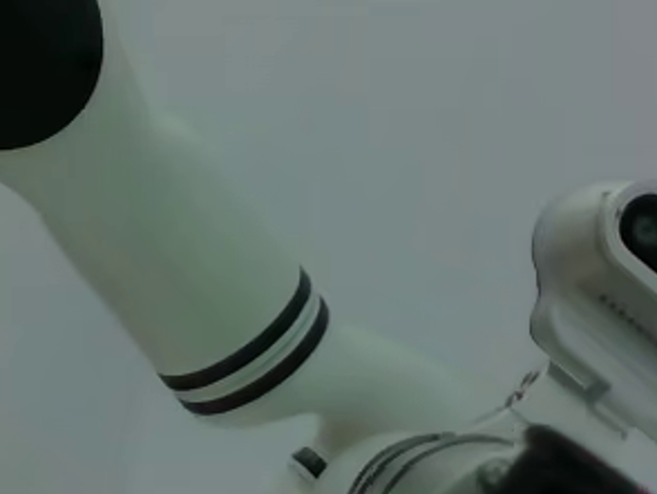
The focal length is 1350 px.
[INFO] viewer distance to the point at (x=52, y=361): 67 centimetres.
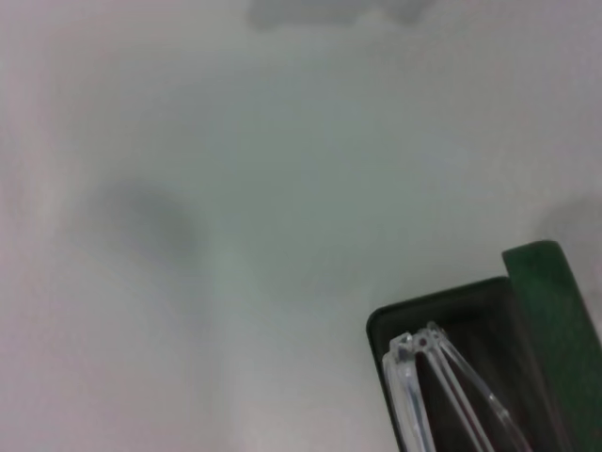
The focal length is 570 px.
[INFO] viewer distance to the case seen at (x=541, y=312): 17 centimetres.
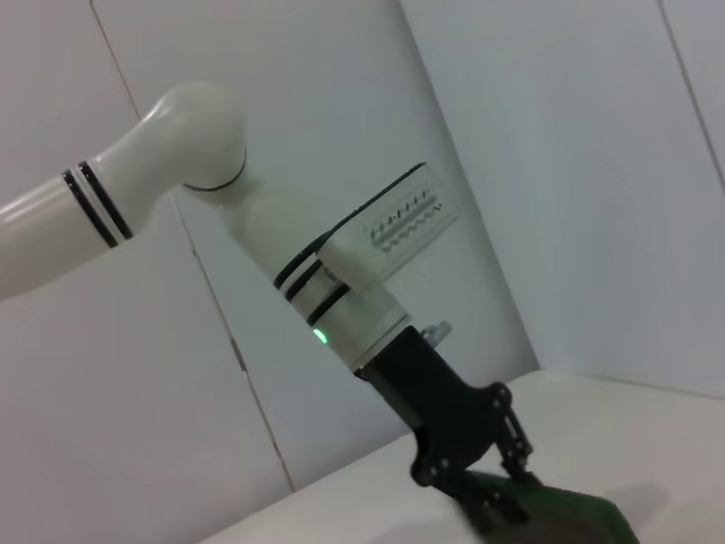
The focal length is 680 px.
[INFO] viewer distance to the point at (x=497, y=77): 73 centimetres.
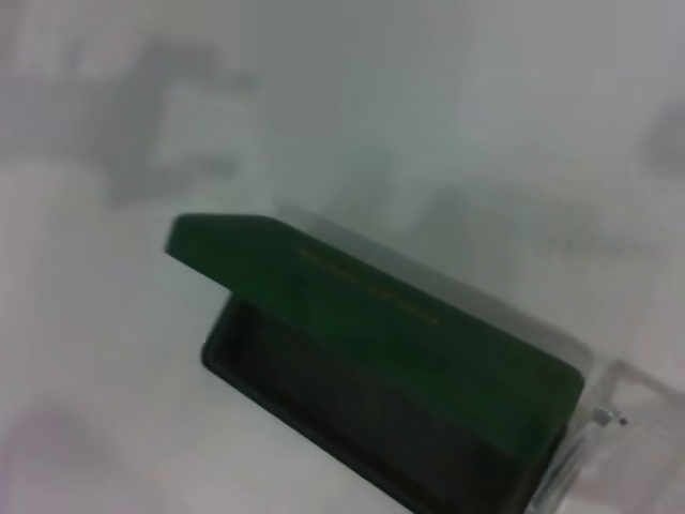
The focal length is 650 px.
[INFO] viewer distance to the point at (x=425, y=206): 30 centimetres.
